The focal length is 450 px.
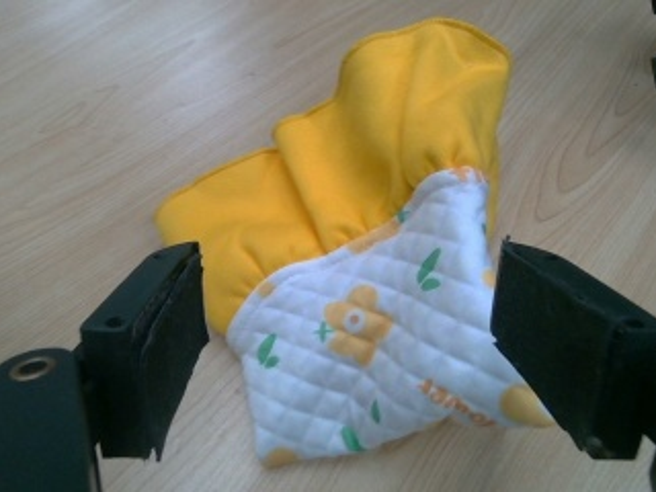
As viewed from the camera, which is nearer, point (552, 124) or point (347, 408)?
point (347, 408)

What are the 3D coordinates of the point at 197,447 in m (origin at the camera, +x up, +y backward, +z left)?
(-0.084, -0.181, 0.054)

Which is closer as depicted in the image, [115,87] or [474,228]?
[474,228]

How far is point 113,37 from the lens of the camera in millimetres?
331

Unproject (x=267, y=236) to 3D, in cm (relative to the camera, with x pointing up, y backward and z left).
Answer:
(0.4, -19.8, 2.7)

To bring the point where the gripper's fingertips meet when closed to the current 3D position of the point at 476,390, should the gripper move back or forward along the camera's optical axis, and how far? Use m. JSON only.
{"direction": "forward", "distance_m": 0.034}

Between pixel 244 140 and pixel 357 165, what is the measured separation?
4.08 inches

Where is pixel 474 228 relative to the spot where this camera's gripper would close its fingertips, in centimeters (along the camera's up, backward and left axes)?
(1.3, -5.0, -4.9)

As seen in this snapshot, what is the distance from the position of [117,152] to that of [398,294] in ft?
0.66

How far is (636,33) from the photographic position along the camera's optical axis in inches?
14.16

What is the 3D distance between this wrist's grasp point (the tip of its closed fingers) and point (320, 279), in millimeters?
75

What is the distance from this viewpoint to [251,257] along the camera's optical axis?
0.20m

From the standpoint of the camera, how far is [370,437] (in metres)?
0.17

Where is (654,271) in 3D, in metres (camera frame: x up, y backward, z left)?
(-0.013, -0.241, -0.170)

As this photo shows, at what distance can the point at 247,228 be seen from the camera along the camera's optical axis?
203 millimetres

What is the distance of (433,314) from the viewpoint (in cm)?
16.0

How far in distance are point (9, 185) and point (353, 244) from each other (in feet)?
0.69

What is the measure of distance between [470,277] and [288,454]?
0.10 meters

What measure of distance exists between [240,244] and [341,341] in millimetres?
62

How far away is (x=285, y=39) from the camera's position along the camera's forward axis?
1.104 feet

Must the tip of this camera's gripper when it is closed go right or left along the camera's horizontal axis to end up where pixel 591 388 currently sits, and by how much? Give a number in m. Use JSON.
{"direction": "right", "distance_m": 0.038}

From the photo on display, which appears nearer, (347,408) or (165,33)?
(347,408)

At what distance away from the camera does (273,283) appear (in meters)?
0.19

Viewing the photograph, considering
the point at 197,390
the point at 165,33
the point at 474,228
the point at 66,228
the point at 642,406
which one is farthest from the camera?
the point at 165,33

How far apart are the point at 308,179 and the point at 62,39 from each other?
10.46 inches

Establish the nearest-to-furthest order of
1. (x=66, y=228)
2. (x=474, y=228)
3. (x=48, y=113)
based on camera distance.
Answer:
(x=474, y=228)
(x=66, y=228)
(x=48, y=113)

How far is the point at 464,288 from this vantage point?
5.98 inches
